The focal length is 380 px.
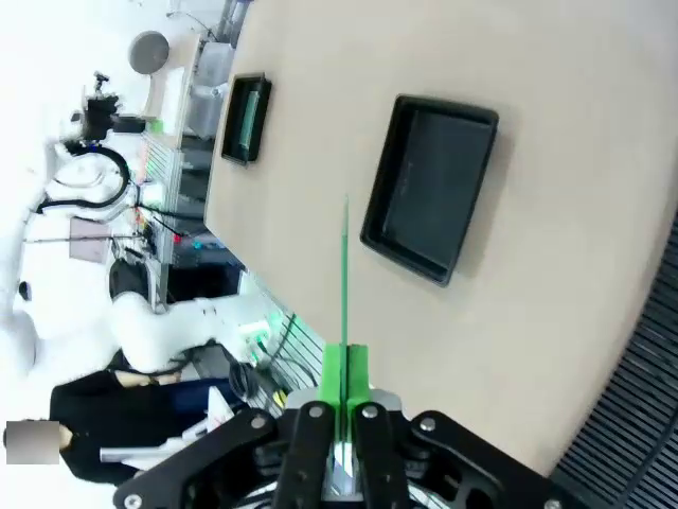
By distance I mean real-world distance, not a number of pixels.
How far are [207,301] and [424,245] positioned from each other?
0.67 meters

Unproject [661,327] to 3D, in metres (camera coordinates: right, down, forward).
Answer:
(0.260, 0.050, 0.223)

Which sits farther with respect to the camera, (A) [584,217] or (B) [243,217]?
(B) [243,217]

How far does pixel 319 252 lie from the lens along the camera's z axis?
0.59 meters

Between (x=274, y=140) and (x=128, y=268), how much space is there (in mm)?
1549

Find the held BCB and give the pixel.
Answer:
(345,266)

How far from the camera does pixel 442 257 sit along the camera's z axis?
0.42 meters

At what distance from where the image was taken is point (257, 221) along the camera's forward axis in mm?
740

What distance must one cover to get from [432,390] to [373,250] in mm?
186

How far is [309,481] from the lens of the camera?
76 mm

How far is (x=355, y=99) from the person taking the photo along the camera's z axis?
0.51 metres

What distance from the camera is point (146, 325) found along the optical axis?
2.568 ft

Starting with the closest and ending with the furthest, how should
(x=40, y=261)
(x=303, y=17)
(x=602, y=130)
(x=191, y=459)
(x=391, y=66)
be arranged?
(x=191, y=459) → (x=602, y=130) → (x=391, y=66) → (x=303, y=17) → (x=40, y=261)

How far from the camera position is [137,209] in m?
1.95

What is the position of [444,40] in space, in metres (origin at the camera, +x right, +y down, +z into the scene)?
(0.128, -0.270, 0.389)

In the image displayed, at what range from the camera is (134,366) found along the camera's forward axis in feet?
2.42

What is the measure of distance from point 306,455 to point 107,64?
351.2cm

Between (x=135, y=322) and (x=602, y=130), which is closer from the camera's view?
(x=602, y=130)
